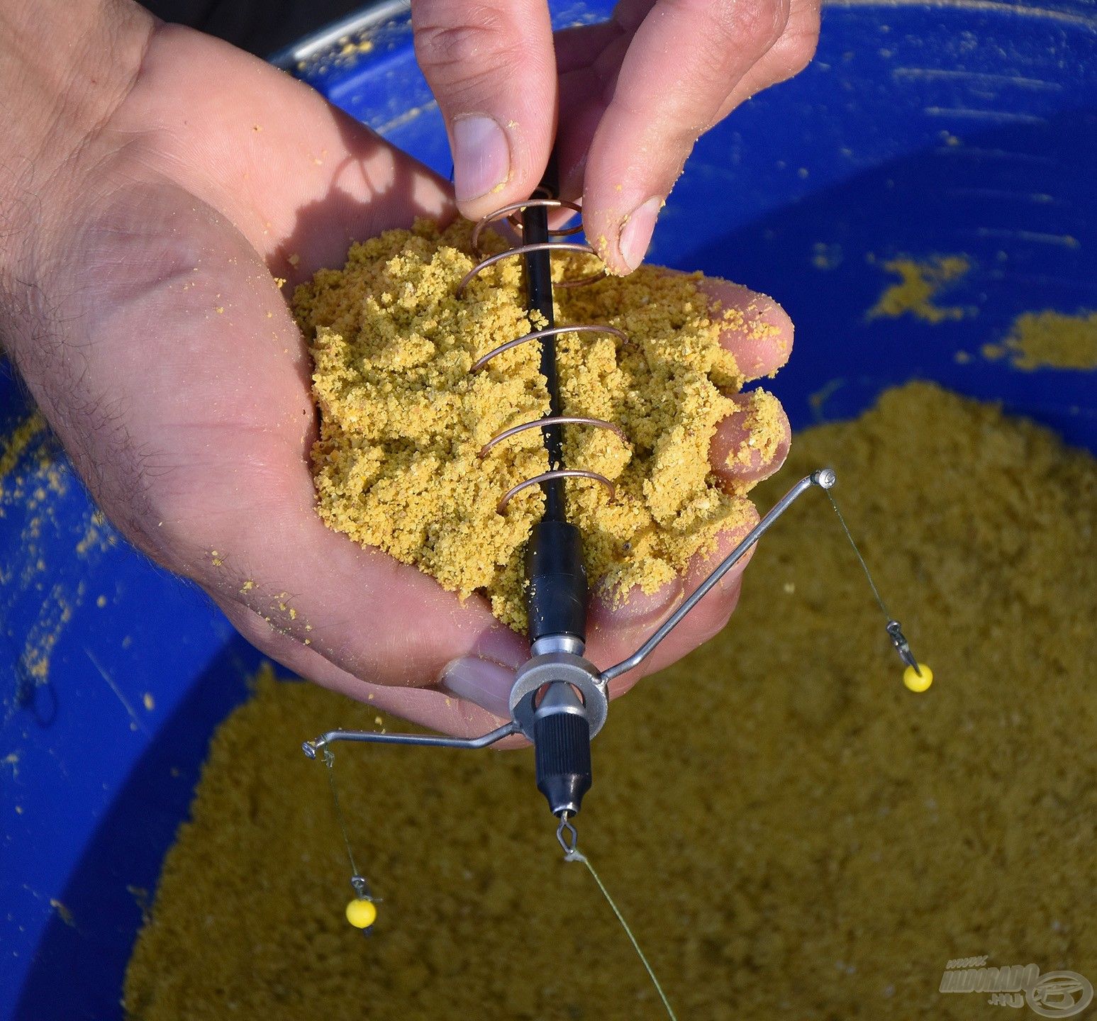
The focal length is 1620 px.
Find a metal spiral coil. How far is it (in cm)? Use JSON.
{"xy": [539, 333], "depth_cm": 35.0}
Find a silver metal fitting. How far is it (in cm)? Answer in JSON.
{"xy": [557, 673], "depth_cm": 30.8}
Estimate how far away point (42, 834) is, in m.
0.423
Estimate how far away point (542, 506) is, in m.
0.342
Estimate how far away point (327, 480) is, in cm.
34.9
